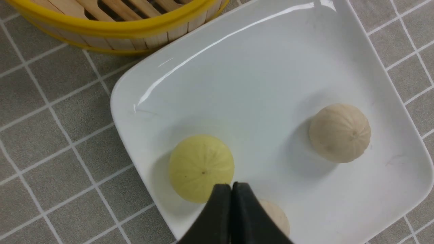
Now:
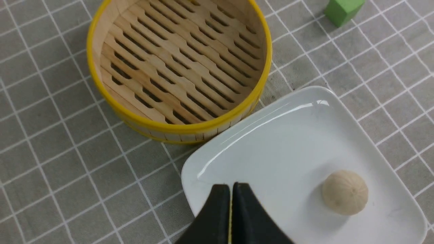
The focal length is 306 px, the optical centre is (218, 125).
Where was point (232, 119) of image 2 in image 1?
[190, 18]
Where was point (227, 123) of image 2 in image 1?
[182, 25]
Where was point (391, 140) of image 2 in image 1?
[404, 65]
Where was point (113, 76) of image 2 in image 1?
out of view
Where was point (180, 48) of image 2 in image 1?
out of view
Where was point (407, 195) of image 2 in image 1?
[412, 138]
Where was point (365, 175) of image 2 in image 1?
[365, 110]
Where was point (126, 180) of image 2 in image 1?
[31, 104]
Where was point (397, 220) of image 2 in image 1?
[396, 168]
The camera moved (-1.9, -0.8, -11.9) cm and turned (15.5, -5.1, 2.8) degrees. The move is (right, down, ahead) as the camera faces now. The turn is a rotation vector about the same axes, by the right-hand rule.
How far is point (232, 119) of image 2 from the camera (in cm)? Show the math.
Same point in image 1: (190, 18)
Lens distortion: small
Without the rotation = (190, 18) rotated by (-15.5, 5.1, -2.8) degrees = (215, 106)
Shift in x = 215 - 232 = -17 px
Pixels from centre = 215 - 218 = -3 px
Depth = (focal length * move right - pixels from centre * move ahead) / shift = (306 * (-1.9) - (-3) * (-11.9)) / (-17) = (-581.4 - 35.7) / (-17) = -617.1 / (-17) = 36.3 cm
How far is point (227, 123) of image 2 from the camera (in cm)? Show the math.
Same point in image 1: (182, 25)
Lens distortion: small
Without the rotation = (182, 25) rotated by (-15.5, 5.1, -2.8) degrees = (208, 113)
Shift in x = 208 - 227 = -19 px
Pixels from centre = 208 - 218 = -10 px
Depth = (focal length * move right - pixels from centre * move ahead) / shift = (306 * (-1.9) - (-10) * (-11.9)) / (-19) = (-581.4 - 119) / (-19) = -700.4 / (-19) = 36.9 cm
